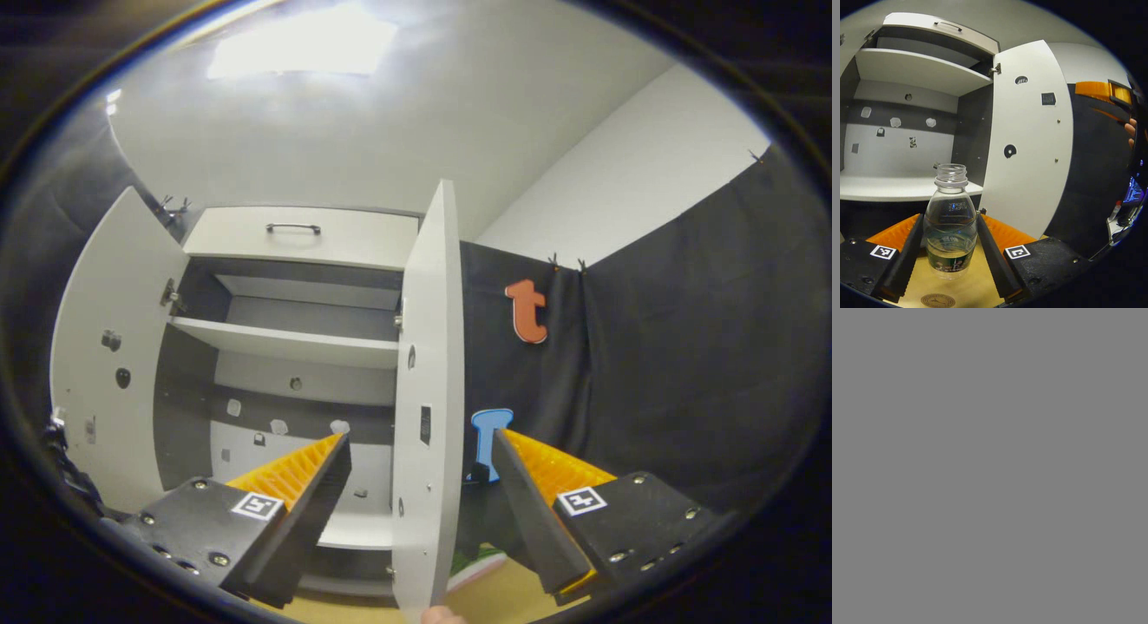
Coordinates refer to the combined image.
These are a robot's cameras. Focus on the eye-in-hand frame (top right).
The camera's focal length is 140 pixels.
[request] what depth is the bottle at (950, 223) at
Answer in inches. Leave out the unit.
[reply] 4.0
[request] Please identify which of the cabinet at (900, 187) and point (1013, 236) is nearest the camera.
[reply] point (1013, 236)
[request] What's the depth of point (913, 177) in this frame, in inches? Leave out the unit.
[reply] 16.7
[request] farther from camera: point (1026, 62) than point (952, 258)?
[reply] yes
